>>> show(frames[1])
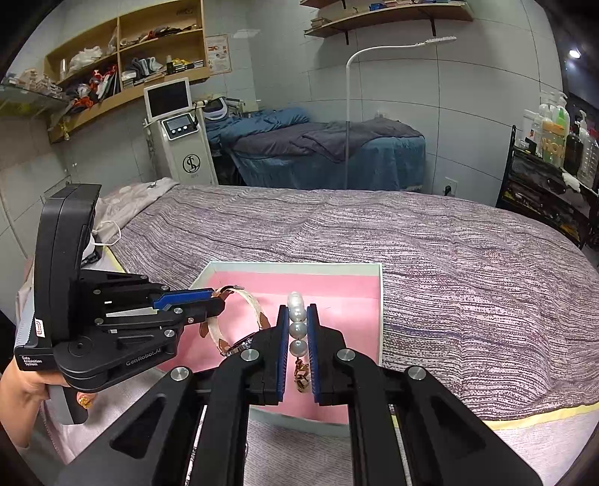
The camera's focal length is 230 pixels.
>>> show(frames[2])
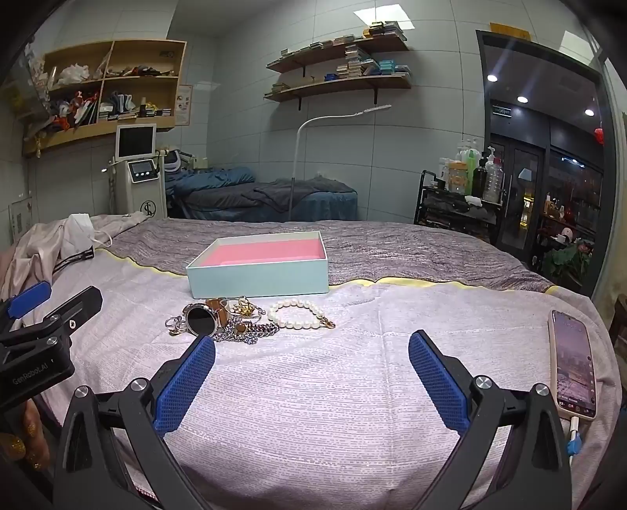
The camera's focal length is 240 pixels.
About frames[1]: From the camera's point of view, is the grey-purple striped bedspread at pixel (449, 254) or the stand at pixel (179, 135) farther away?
The stand.
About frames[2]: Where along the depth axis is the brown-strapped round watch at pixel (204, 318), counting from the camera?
Roughly 23.6 cm.
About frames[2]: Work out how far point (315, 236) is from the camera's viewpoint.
Roughly 44.5 cm.
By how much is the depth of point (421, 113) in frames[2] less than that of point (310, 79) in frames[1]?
41.5 cm.
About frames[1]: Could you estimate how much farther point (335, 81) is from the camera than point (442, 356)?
Roughly 124.1 cm.
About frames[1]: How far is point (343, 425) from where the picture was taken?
Roughly 10.0 cm.
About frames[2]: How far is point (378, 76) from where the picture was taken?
Roughly 107.4 cm.
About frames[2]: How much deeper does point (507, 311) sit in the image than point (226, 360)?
Roughly 3.3 cm.
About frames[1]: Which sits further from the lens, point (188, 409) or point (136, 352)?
Point (136, 352).
